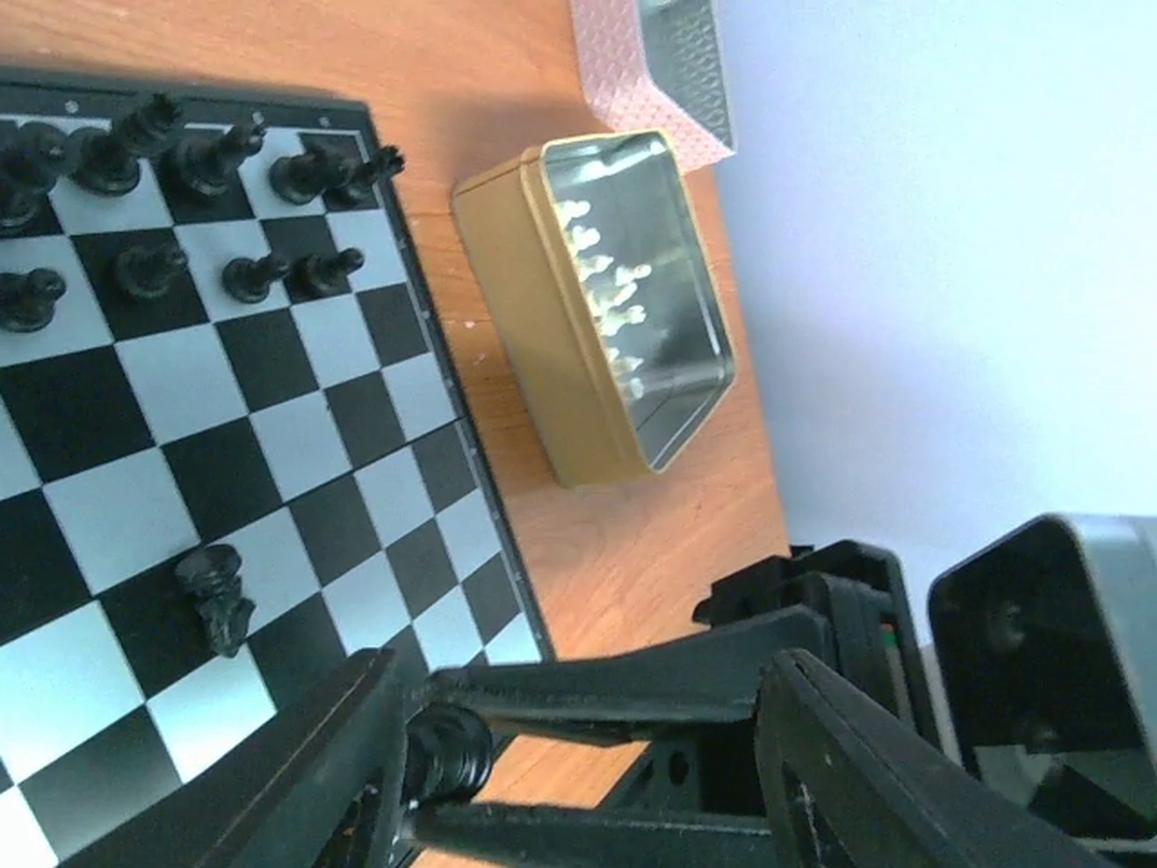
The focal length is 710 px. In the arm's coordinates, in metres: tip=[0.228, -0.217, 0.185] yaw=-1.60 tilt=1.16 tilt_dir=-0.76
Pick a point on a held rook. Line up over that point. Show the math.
Held rook: at (443, 751)
Spot straight below the gripper: (66, 680)
Error right in the image ≈ 0.007 m
Error up in the image ≈ -0.009 m
Image right, in the arm's axes = (cos(yaw), sin(yaw)) = (cos(-1.60), sin(-1.60)) = (-0.029, -1.000)
Image up, in the arm's axes = (-sin(yaw), cos(yaw)) = (1.000, -0.029)
Move = error right · image right + error up · image up = 0.007 · (-0.029, -1.000) + (-0.009) · (1.000, -0.029) = (-0.009, -0.007) m
Goal = tip + move = (0.228, -0.217) + (-0.009, -0.007) = (0.219, -0.224) m
Distance to move = √((-0.009)² + (-0.007)²) = 0.011 m
Lined up already (within 0.02 m)? 0.011 < 0.02, so yes
